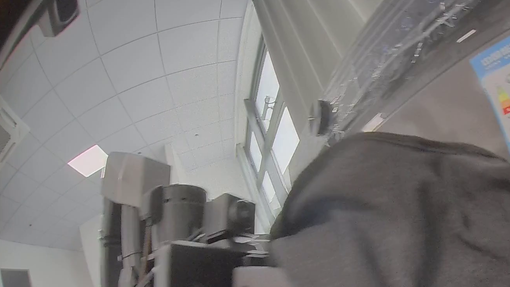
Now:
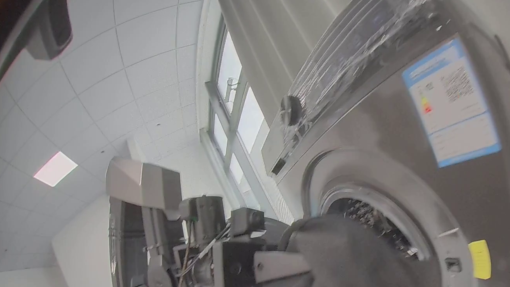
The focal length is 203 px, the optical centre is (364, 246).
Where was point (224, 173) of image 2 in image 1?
[256, 190]
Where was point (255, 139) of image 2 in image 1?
[290, 160]
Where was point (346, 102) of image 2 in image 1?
[390, 102]
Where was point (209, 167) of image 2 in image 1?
[243, 182]
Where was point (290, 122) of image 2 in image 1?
[319, 132]
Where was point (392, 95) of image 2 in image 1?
[455, 91]
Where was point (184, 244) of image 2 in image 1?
moved
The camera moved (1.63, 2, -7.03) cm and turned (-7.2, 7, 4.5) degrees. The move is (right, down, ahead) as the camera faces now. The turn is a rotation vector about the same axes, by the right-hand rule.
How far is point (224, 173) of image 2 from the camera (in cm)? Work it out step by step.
Match in image 1: (256, 190)
Lens distortion: too large to triangulate
Depth ≈ 332.2 cm
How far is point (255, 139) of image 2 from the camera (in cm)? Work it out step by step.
Match in image 1: (290, 160)
Lens distortion: too large to triangulate
Depth ≈ 199.3 cm
